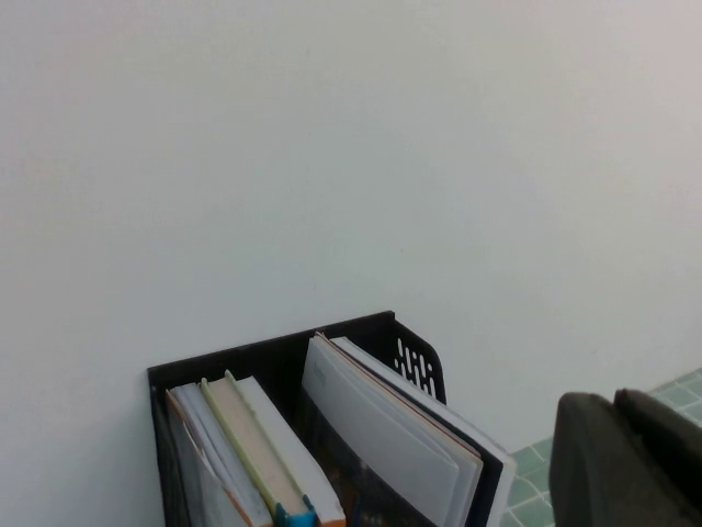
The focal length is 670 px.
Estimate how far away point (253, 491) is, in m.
0.442
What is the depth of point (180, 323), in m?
0.542
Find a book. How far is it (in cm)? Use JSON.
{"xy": [267, 469], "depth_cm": 45.6}
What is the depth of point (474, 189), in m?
0.653
